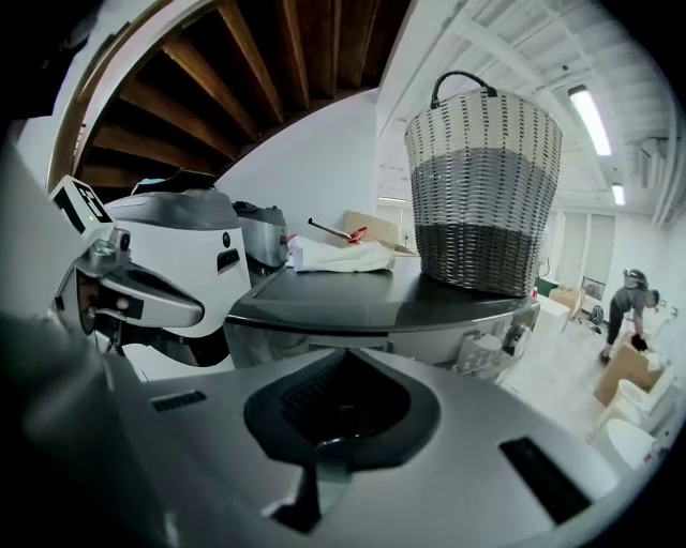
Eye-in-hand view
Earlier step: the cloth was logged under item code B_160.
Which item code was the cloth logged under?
B_160
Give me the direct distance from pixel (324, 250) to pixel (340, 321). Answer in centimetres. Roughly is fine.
Roughly 30 centimetres in a straight line.
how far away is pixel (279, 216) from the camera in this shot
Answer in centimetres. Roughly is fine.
Approximately 114 centimetres.
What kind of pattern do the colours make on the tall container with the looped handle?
Wide horizontal bands
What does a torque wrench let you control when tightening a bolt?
It lets you control how much turning force is applied to the bolt.
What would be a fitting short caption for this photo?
Robot's view of a workshop beneath a curved staircase
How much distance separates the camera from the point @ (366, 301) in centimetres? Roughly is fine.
Around 24 centimetres.
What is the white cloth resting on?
The white cloth is resting on the dark tabletop.
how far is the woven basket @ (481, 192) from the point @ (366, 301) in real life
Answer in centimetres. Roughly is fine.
Around 30 centimetres.
